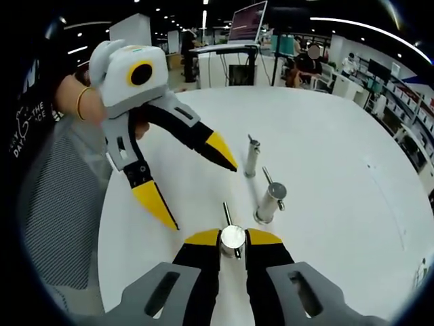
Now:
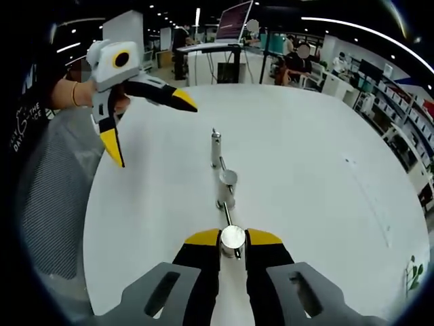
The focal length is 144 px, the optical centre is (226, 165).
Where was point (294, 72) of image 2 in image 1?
[305, 73]
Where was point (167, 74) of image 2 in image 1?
[177, 77]
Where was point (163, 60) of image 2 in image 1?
[172, 62]
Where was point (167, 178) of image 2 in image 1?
[196, 188]
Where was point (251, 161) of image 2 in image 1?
[284, 169]
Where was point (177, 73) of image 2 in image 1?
[187, 75]
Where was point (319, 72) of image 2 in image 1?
[329, 73]
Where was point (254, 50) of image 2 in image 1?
[265, 52]
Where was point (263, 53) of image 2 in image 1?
[274, 54]
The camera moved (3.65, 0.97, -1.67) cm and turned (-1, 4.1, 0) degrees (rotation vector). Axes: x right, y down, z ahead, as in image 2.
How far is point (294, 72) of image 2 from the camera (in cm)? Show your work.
Same point in image 1: (305, 73)
Lens distortion: too large to triangulate
Depth ≈ 167.0 cm
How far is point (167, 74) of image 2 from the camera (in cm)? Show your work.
Same point in image 1: (177, 77)
Lens distortion: too large to triangulate
Depth ≈ 315.1 cm
